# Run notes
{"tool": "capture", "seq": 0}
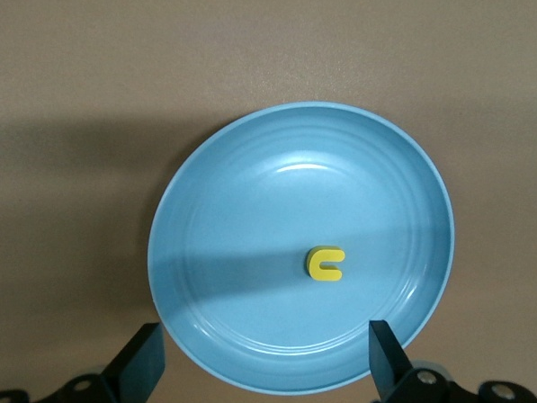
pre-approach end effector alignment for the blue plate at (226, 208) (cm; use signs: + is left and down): 2.9, -4.7
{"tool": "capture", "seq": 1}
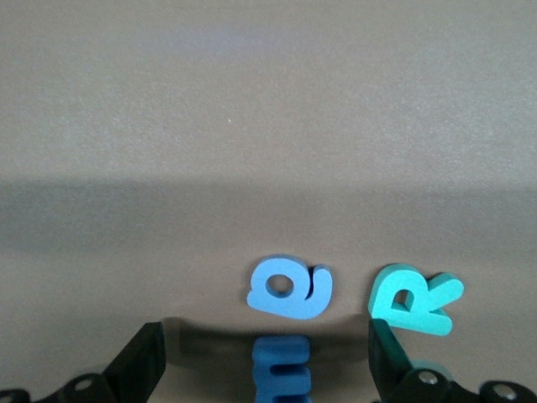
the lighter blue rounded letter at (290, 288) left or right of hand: right
